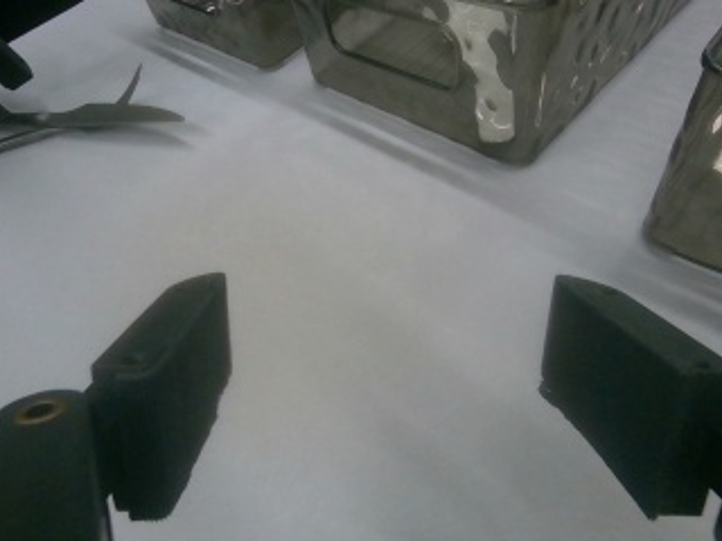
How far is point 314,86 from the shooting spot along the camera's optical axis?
30.1 centimetres

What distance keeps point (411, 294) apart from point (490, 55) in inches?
3.89

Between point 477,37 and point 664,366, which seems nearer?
point 664,366

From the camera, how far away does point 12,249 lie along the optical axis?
0.870ft

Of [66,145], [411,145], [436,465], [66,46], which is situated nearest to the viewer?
[436,465]

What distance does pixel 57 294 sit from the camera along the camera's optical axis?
23.9 centimetres

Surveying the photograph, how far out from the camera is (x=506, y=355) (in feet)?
0.590

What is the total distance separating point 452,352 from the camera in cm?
18.4

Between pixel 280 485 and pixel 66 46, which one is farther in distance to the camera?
pixel 66 46

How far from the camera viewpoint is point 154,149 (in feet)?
0.965

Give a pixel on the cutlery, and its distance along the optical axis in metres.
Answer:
(91, 116), 0.326 metres

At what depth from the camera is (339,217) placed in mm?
234

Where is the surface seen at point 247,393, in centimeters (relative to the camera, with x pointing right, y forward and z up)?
(-4.4, 18.9, -4.8)

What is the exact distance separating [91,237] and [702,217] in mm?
276

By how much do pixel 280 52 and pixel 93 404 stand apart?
0.301 m

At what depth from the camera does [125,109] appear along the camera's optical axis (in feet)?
1.066

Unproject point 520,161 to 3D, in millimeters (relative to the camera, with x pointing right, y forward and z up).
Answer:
(73, 227, 50)

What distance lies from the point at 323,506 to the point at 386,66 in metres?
0.199
